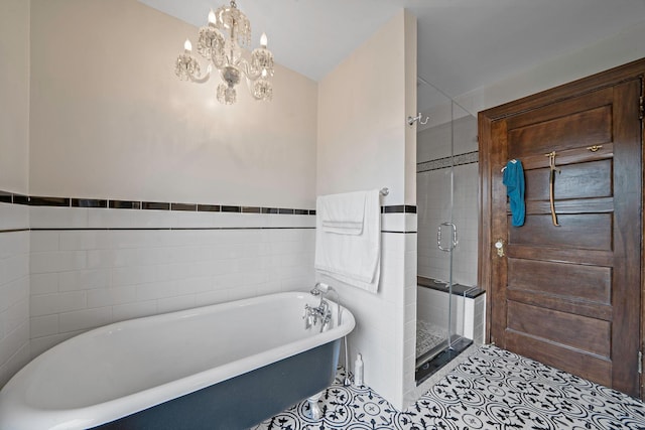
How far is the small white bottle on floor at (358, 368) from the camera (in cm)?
167.2
